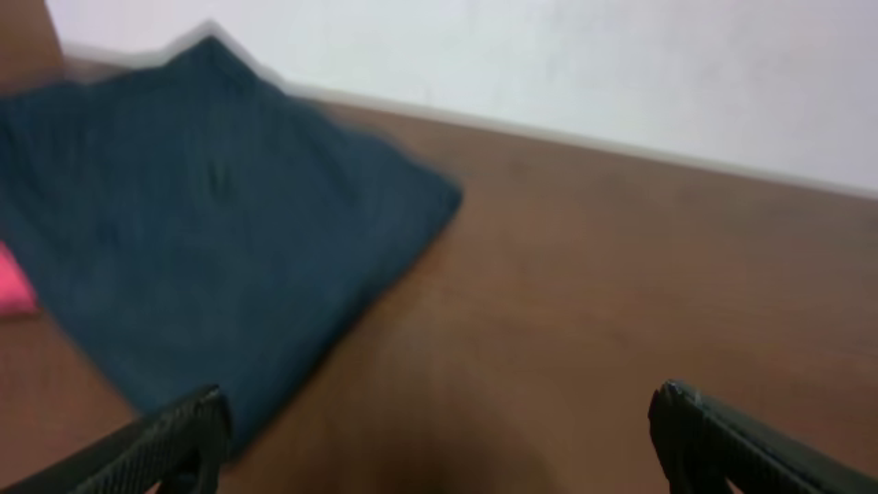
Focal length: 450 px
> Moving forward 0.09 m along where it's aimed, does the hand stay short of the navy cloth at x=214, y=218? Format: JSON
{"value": true}
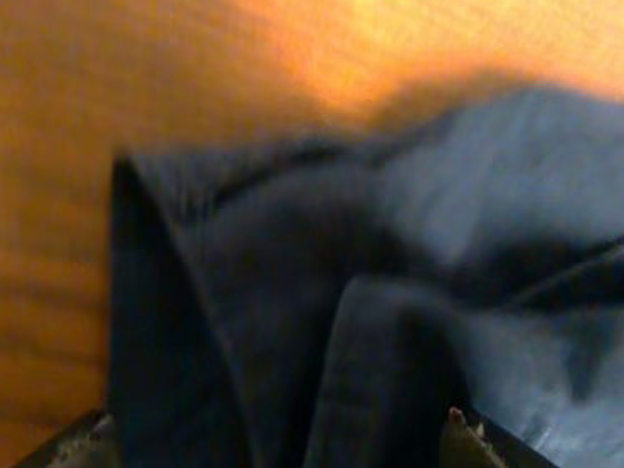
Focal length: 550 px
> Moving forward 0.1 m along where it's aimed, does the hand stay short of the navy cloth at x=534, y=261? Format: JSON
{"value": false}
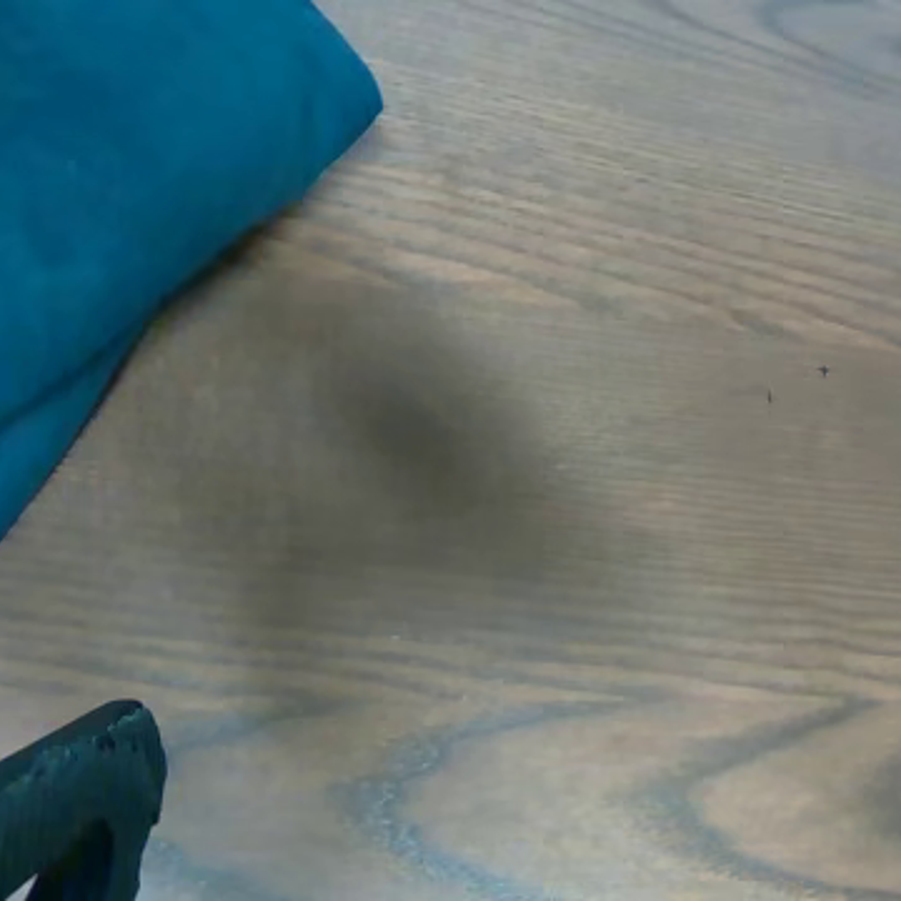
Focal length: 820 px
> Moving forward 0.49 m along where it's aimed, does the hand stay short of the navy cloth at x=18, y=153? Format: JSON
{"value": false}
